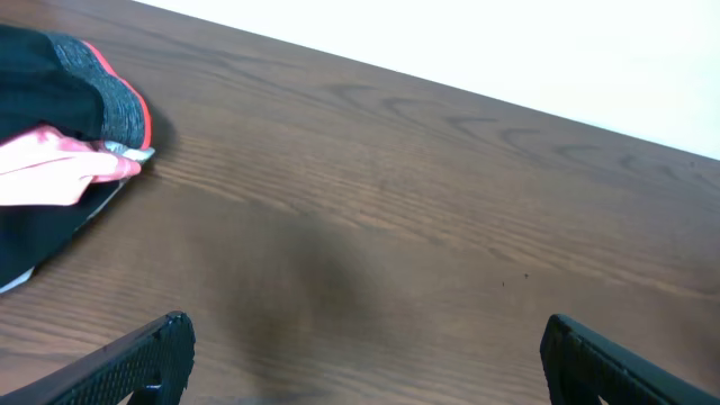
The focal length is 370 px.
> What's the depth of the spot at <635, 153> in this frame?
676 millimeters
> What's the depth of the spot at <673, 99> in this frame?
642 millimeters
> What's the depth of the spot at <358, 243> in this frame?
427 millimeters
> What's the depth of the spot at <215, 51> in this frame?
575 millimeters
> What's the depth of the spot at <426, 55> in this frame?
632 millimeters
